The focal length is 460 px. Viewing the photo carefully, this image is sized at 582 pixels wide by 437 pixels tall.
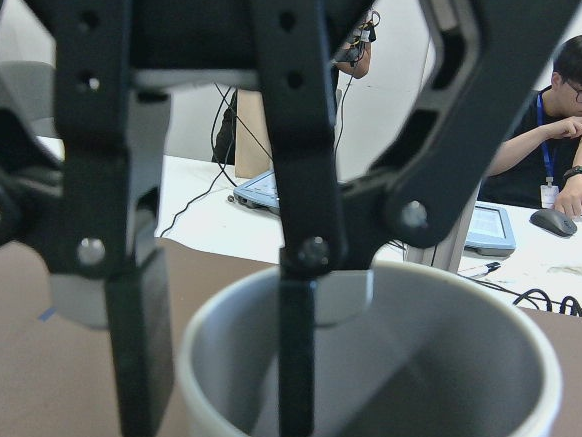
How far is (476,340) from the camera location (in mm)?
126

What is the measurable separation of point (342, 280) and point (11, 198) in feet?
0.211

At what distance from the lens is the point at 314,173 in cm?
8.5

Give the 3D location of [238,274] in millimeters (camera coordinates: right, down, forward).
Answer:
(-67, 71, 590)

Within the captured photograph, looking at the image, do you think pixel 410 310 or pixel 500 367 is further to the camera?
pixel 410 310

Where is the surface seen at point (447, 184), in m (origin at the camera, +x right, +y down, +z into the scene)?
(0.029, -0.006, 0.087)

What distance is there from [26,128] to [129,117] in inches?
1.15

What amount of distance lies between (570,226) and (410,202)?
3.777 feet

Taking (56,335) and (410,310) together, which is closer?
(410,310)

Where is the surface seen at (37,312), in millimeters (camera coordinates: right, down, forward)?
(-266, 99, 492)

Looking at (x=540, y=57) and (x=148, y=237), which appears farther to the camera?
(x=148, y=237)

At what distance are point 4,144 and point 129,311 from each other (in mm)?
42

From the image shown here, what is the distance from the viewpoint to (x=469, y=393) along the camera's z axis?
5.09 inches

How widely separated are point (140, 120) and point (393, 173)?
4.9cm

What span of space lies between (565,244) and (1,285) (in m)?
1.050

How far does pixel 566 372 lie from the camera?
18.50 inches

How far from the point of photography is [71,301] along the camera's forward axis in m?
0.095

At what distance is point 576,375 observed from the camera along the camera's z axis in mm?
466

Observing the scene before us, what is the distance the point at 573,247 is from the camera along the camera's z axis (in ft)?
3.270

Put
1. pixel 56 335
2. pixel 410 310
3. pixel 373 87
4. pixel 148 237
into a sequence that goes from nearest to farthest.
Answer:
1. pixel 148 237
2. pixel 410 310
3. pixel 56 335
4. pixel 373 87

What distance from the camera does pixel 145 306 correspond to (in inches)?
3.86

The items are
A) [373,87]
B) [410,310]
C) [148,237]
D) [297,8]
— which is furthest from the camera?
[373,87]

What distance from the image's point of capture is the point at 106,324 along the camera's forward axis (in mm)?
99
